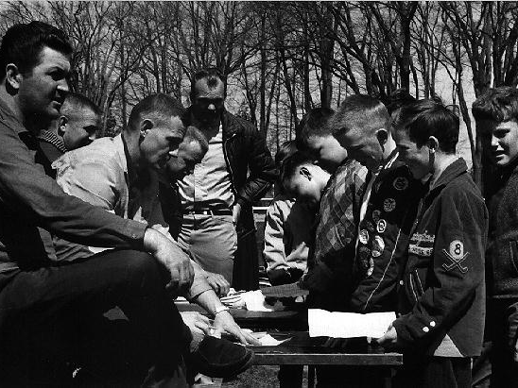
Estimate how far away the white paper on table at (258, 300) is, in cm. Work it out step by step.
Edge pixels: (240, 294), (273, 309)
Real span ≈ 20.2 cm
Span in the image = sqrt((273 - 240)^2 + (309 - 294)^2) = 36 px
Focal length ≈ 820 px
Distance = focal length * real span / span in the image = 820 * 20.2 / 36 = 460.1 cm
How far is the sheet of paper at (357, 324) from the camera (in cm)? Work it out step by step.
Edge pixels: (307, 315), (396, 319)
Real span ≈ 36.9 cm
Span in the image = sqrt((396 - 307)^2 + (319 - 315)^2) = 89 px
Distance = focal length * real span / span in the image = 820 * 36.9 / 89 = 340.0 cm
